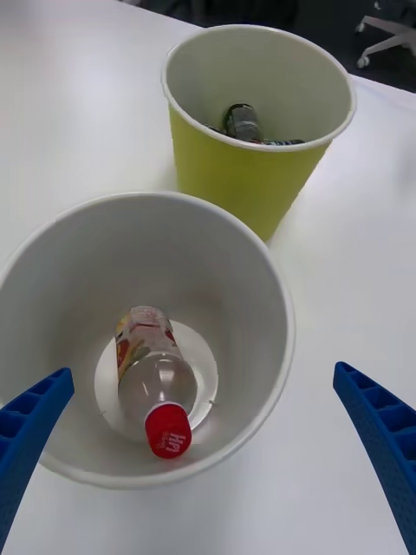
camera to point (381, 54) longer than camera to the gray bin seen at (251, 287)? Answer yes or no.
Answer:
Yes.
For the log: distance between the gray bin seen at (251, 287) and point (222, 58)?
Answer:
30.8 cm.
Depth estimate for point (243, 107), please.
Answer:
46.5 cm.
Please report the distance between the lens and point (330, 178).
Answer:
60.6 cm.
